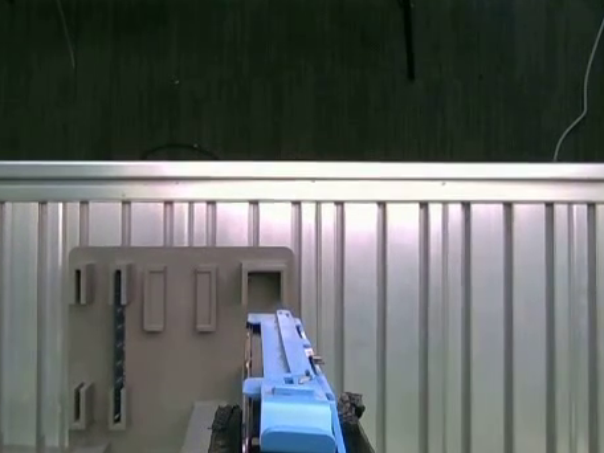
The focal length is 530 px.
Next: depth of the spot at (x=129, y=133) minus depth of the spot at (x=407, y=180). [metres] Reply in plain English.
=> by 0.741 m
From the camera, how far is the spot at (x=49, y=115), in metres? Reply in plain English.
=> Looks like 1.222 m.
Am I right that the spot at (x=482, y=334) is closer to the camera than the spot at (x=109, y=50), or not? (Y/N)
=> Y
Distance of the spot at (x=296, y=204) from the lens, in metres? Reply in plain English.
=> Looks like 0.489 m.
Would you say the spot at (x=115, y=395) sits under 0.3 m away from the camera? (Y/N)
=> N
